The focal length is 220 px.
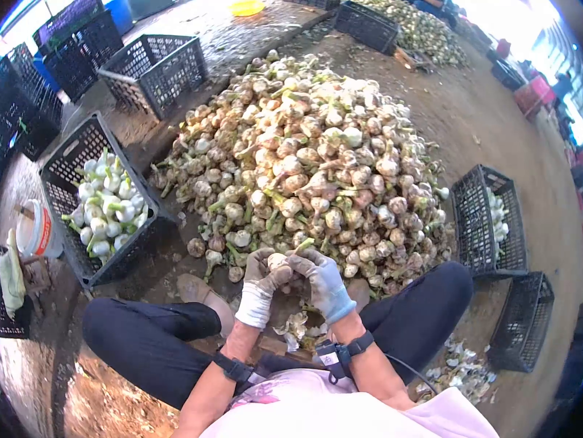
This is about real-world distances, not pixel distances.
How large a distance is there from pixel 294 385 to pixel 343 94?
760 mm

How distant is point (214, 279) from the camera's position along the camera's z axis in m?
0.630

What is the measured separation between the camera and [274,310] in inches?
25.54

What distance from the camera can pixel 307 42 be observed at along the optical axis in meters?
1.026

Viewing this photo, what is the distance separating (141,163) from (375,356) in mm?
860

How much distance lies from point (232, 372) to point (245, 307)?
11.7 cm

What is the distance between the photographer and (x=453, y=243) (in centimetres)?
73.9

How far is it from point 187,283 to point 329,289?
0.428m

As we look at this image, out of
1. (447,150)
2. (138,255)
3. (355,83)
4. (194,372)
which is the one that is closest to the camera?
(194,372)

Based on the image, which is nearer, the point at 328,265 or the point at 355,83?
the point at 328,265

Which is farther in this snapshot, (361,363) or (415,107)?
(415,107)

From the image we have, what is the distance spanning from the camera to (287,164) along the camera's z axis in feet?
1.755

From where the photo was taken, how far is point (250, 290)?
0.358m

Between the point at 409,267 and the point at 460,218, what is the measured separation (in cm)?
41.8

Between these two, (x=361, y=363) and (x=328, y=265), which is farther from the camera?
(x=328, y=265)

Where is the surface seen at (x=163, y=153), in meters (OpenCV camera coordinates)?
(-0.463, -0.242, 0.696)

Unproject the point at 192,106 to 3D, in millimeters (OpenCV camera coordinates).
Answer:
(-387, -448, 744)

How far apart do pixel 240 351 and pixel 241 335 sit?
0.028 m

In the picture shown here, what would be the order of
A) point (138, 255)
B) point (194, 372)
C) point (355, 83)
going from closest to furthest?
point (194, 372)
point (138, 255)
point (355, 83)

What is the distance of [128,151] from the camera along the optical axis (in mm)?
630

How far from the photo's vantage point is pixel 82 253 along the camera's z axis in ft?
1.410

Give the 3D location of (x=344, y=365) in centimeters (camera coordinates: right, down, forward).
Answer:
(8.9, 23.7, 30.2)

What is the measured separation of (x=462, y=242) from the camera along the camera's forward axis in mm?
723
